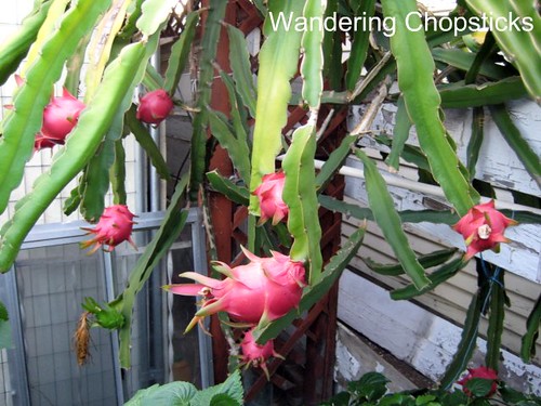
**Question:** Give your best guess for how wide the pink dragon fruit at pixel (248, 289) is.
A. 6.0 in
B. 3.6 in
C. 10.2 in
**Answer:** B. 3.6 in

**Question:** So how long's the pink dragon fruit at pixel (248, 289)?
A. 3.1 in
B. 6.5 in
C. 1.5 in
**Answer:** B. 6.5 in

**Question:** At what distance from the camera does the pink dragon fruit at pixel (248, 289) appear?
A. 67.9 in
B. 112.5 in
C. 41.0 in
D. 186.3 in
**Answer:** C. 41.0 in

